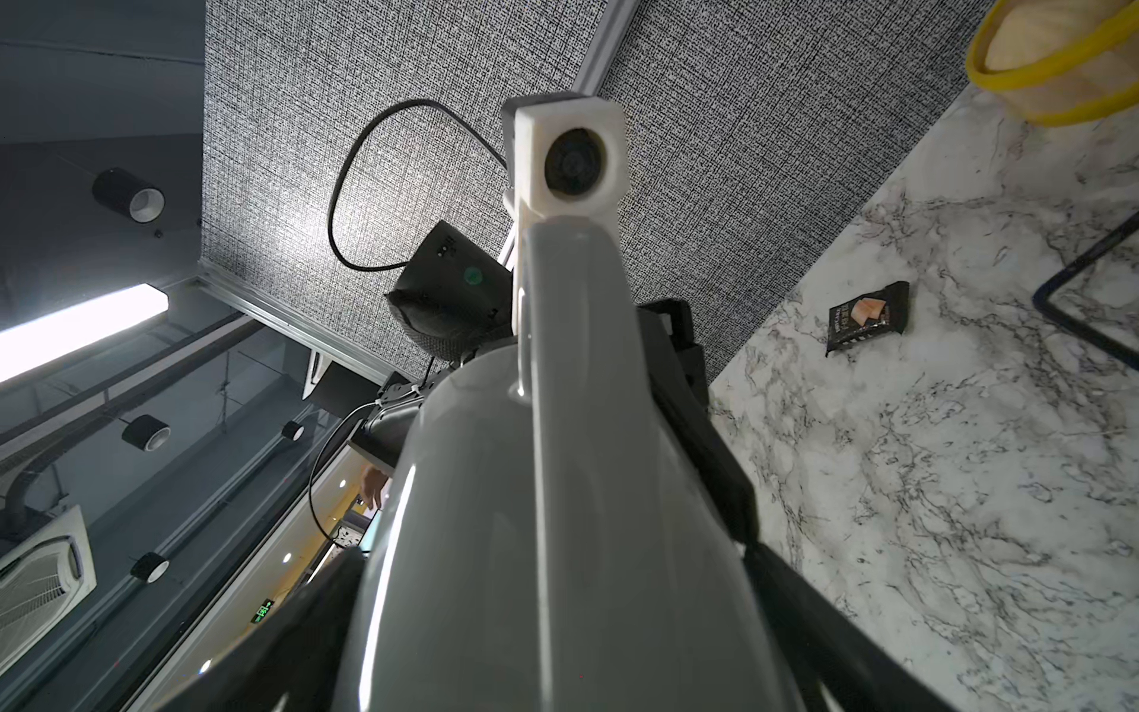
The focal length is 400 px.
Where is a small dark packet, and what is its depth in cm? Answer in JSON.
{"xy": [875, 315], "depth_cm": 40.8}
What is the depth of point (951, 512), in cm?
28.5
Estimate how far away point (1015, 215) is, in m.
0.339
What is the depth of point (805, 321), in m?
0.534
